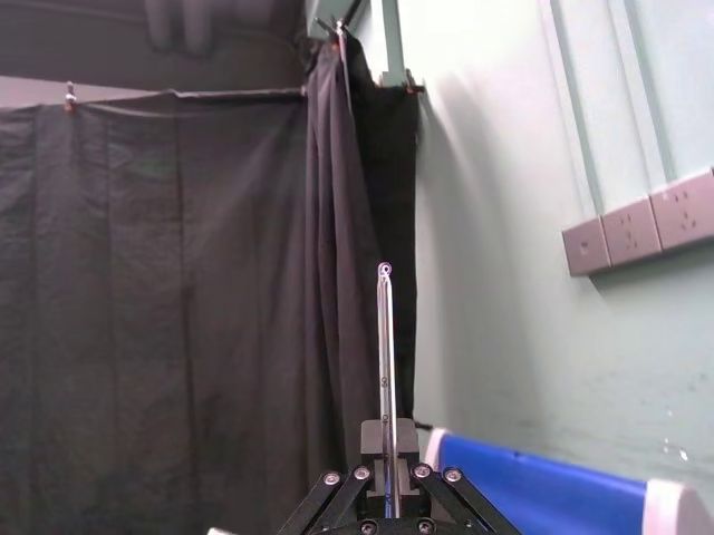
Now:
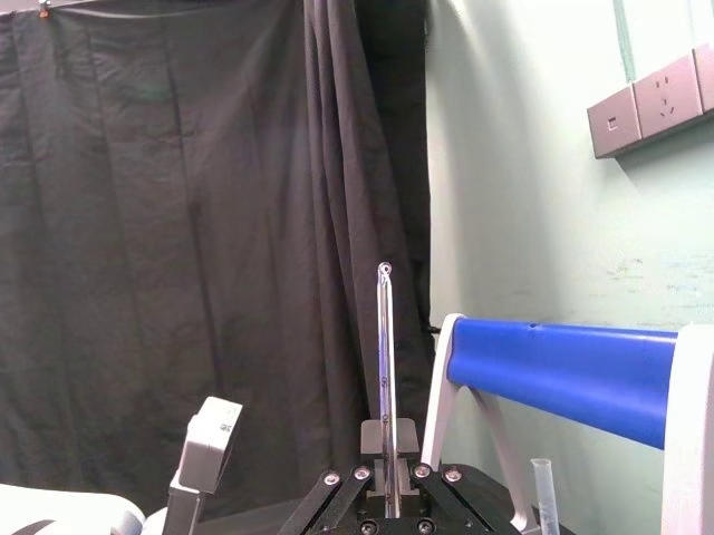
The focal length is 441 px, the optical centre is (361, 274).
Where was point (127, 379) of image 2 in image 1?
[96, 466]
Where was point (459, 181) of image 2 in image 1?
[444, 280]
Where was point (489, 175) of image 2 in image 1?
[472, 278]
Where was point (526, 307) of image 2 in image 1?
[507, 409]
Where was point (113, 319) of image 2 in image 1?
[90, 400]
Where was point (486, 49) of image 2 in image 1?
[471, 166]
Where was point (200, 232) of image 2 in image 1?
[190, 316]
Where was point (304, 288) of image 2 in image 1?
[289, 377]
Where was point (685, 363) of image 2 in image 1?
[657, 517]
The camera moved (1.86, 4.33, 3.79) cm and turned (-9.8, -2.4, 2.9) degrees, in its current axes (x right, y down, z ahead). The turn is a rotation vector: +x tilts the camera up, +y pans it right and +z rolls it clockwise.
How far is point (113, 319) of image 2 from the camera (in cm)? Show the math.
Match in image 1: (90, 400)
Lens distortion: small
With the camera's turn undone = (90, 400) rotated by (9.8, 2.4, -2.9) degrees = (128, 332)
Shift in x = 128 - 113 = 15 px
Pixels from centre = 128 - 361 = -233 px
Depth = (focal length * move right - pixels from centre * move ahead) / shift = (441 * 1.86 - (-233) * 3.79) / 15 = (820.26 - (-883.07)) / 15 = 1703.33 / 15 = 113.6 cm
